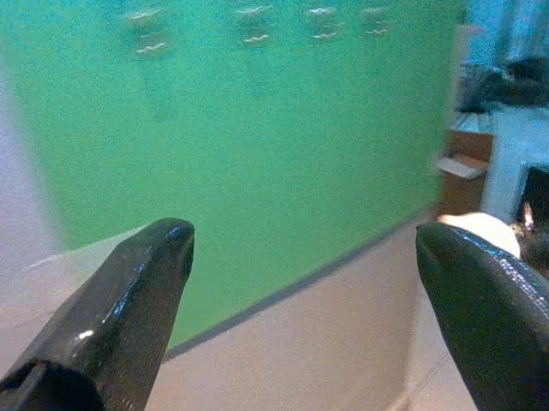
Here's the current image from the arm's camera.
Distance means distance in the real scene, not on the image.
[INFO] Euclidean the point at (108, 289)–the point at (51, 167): 23 cm
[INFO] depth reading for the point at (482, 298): 7 cm
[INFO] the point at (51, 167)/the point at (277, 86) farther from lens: The point at (277, 86)
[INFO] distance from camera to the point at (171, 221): 9 cm
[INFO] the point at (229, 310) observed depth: 42 cm
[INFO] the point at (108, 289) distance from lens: 6 cm
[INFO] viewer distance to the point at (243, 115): 34 cm
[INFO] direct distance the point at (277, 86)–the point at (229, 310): 26 cm
